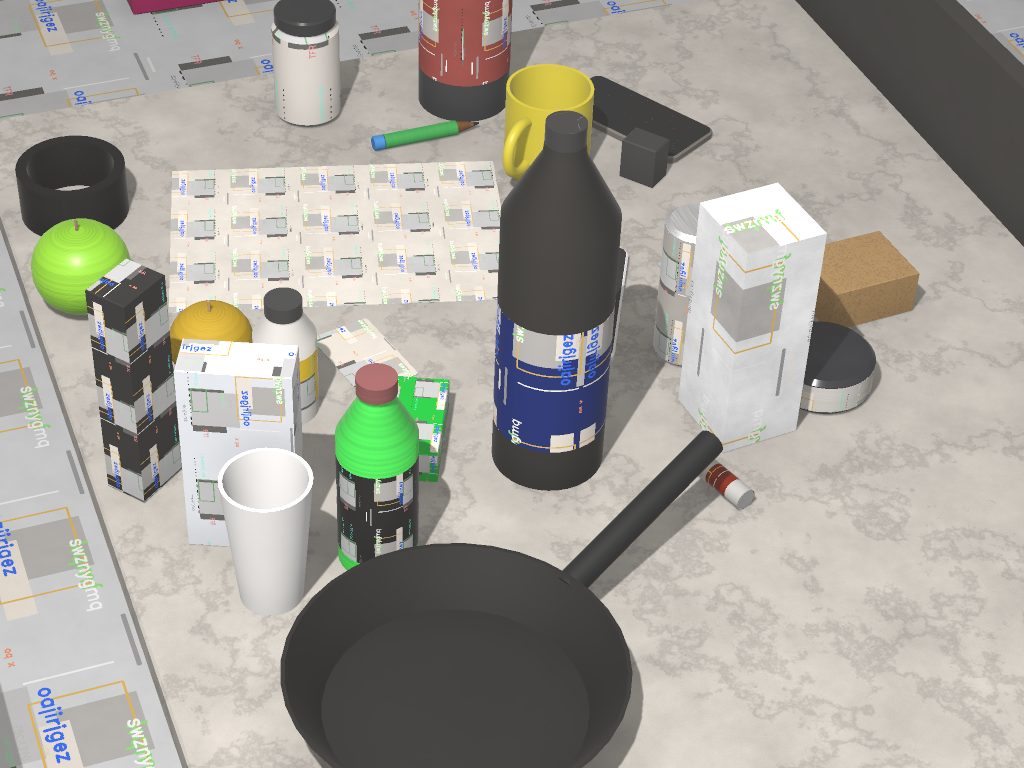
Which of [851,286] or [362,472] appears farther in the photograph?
[851,286]

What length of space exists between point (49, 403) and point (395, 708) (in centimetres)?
170.5

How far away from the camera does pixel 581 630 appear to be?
1525 millimetres

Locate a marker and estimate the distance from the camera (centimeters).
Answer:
(419, 134), 202.1 centimeters

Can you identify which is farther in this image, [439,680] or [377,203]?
[377,203]

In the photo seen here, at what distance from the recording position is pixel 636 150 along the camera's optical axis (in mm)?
1970

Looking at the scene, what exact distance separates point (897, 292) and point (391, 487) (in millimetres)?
536

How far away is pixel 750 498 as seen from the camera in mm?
1658

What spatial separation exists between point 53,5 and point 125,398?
2.504 metres

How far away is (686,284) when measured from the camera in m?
1.731

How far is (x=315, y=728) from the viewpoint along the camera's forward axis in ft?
4.780

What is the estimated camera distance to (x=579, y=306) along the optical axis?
1555 millimetres

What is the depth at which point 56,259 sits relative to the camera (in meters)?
1.766

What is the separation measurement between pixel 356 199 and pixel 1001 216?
1.928ft

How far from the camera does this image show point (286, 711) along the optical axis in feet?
4.886

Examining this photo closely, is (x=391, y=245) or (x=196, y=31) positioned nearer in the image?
(x=391, y=245)

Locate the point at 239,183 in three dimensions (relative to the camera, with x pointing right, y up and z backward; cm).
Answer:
(-25.0, 18.4, -196.9)

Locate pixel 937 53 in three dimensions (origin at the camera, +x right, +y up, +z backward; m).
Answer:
(0.397, 0.308, -2.007)
